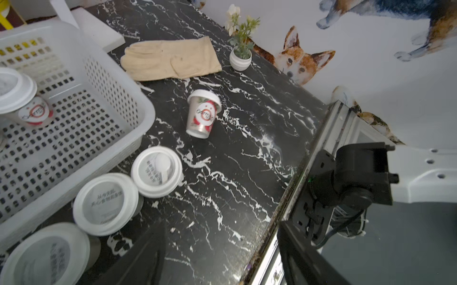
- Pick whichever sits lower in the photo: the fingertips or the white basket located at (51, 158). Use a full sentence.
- In the photo, the fingertips appear lower than the white basket located at (51, 158).
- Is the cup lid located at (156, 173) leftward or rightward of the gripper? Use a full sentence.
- For alignment with the cup lid located at (156, 173), the direction of travel is left.
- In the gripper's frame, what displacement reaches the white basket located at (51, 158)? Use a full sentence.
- Measured from the fingertips in the gripper frame, the white basket located at (51, 158) lies 29.2 cm to the left, 6.2 cm down and 16.5 cm forward.
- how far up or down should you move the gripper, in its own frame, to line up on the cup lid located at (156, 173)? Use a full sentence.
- The gripper's vertical error to the cup lid located at (156, 173), expressed in its own frame, is 6.0 cm down.
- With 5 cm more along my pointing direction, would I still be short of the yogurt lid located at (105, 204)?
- yes
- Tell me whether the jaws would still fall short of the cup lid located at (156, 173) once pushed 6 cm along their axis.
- yes
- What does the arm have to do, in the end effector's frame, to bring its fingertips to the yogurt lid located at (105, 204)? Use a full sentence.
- The fingertips will meet the yogurt lid located at (105, 204) after a gripper-frame move of 15.3 cm to the left, 7.6 cm down and 8.7 cm forward.
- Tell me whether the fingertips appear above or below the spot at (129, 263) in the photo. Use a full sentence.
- In the photo, the fingertips are above the spot at (129, 263).
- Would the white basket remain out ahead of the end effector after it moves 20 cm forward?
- no
